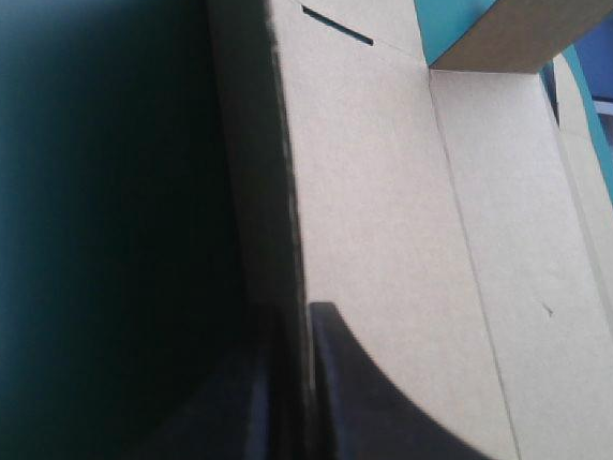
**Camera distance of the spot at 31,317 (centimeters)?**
13.5 cm

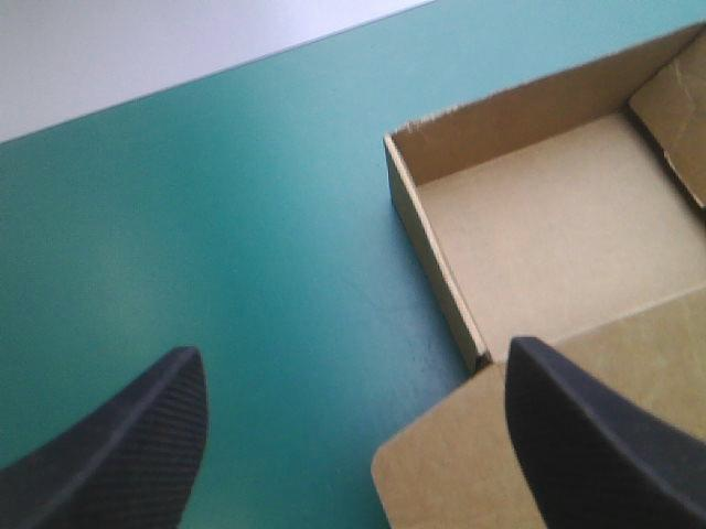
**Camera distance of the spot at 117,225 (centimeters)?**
54.1 cm

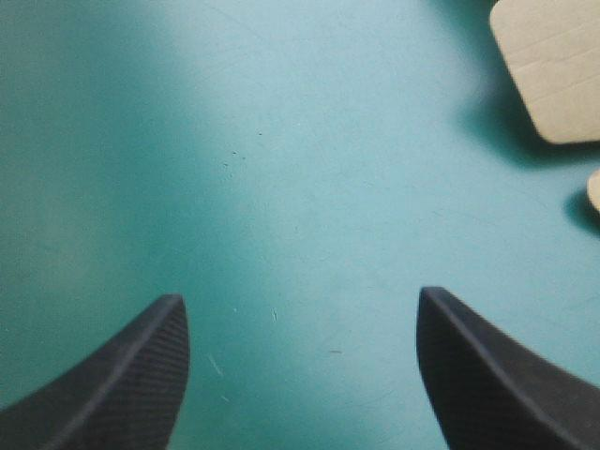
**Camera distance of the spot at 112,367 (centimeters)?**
8.3 cm

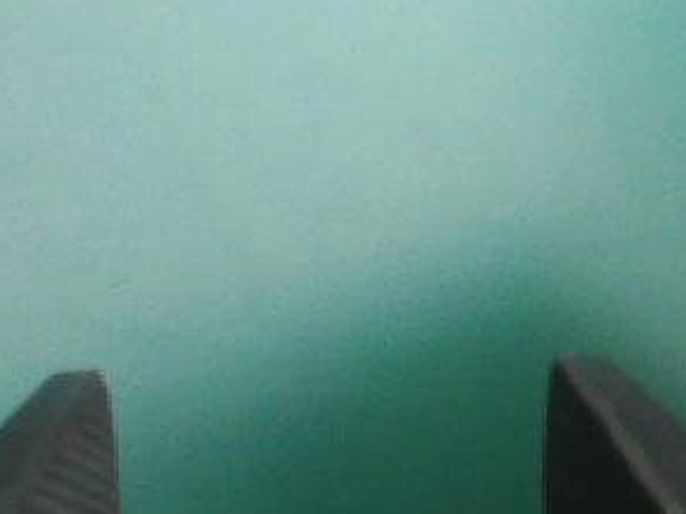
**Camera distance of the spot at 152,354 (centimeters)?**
26.4 cm

